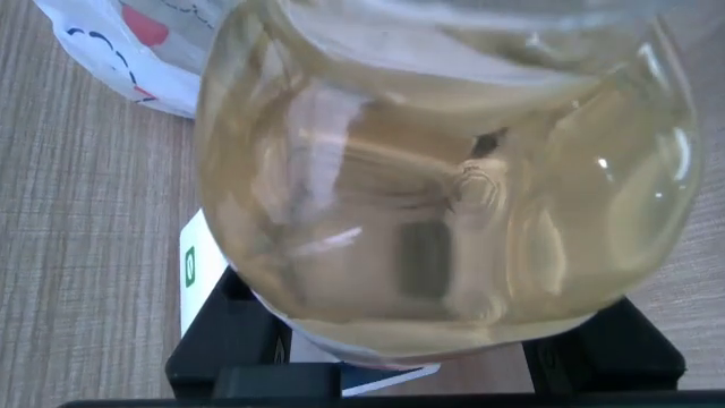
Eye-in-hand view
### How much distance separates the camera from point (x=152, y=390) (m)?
Estimated at 0.166 m.

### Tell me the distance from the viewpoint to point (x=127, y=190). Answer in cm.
About 19.0 cm from the camera.

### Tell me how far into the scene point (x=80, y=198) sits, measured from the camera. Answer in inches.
I'd estimate 7.0 in.

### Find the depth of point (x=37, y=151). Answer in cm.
Depth: 17.6 cm.

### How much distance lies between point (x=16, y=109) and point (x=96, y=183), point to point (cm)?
I get 5.0 cm.

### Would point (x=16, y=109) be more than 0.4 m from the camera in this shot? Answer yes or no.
No

